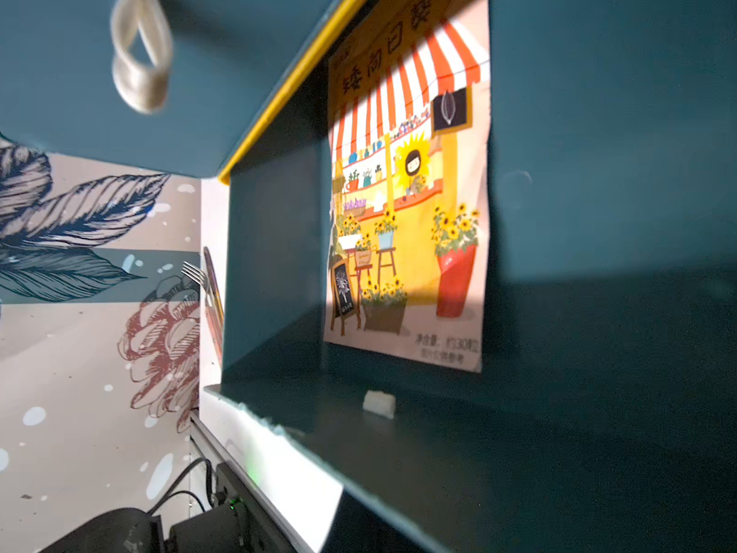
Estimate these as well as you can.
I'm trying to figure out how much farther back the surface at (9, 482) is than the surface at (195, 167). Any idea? approx. 292 mm
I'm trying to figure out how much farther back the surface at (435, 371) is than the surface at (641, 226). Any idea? approx. 43 mm
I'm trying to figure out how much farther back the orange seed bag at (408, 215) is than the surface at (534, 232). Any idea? approx. 35 mm
